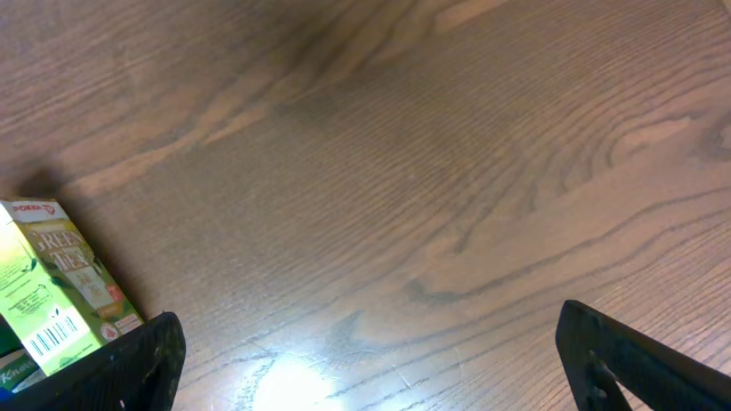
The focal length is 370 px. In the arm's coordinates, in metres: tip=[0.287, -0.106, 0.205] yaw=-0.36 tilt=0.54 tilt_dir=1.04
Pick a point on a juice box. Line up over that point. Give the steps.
Juice box: at (66, 309)
Where the gripper would land: (337, 272)
Error right in the image: about -0.175 m
Error up in the image: about -0.020 m
Image right, in the arm's axes = (cos(yaw), sin(yaw)) = (cos(-0.36), sin(-0.36)) = (0.936, -0.352)
Image up, in the arm's axes = (-sin(yaw), cos(yaw)) = (0.352, 0.936)
Move = error right * image right + error up * image up = -0.175 * (0.936, -0.352) + (-0.020) * (0.352, 0.936) = (-0.171, 0.043) m
Target = tip + move = (0.287, -0.106) + (-0.171, 0.043) = (0.116, -0.063) m
Distance to move = sqrt((-0.171)^2 + 0.043^2) = 0.176 m
Already lined up (within 0.02 m)? 0.176 >= 0.02, so no
